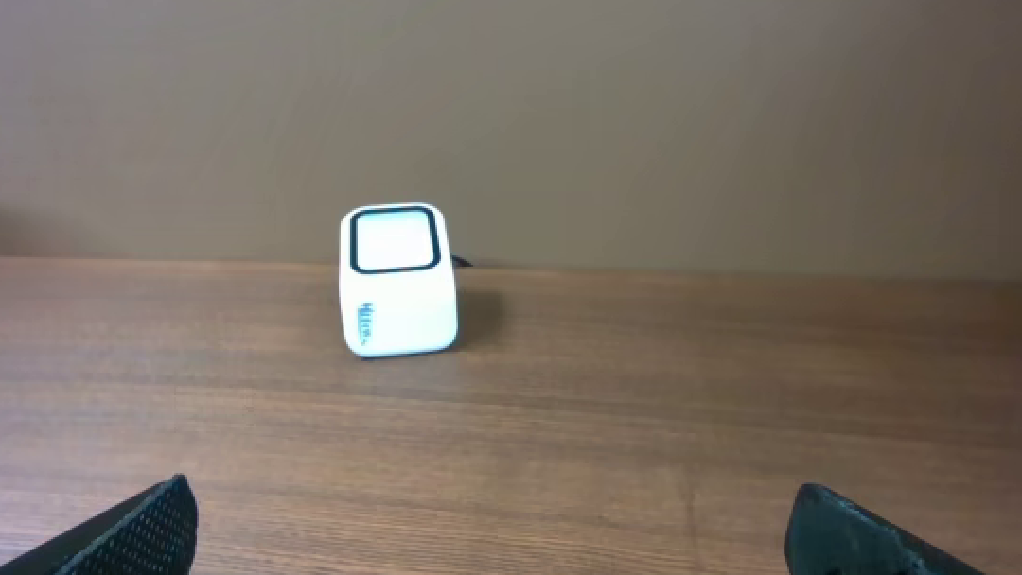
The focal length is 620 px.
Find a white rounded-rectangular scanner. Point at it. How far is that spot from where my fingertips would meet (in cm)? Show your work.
Where the fingertips would meet: at (490, 513), depth ≈ 9.5 cm
White rounded-rectangular scanner: at (394, 252), depth ≈ 50.4 cm
Ahead = object depth - fingertip depth = 50.4 - 9.5 = 40.9 cm
Right of the fingertips ≈ -7.9 cm
Down from the fingertips ≈ -6.4 cm
Distance = √(ahead² + right² + down²) = √(40.9² + (-7.9)² + (-6.4)²) = 42.1 cm
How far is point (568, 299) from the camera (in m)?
0.575
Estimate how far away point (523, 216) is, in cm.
62.0
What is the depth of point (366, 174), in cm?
62.0
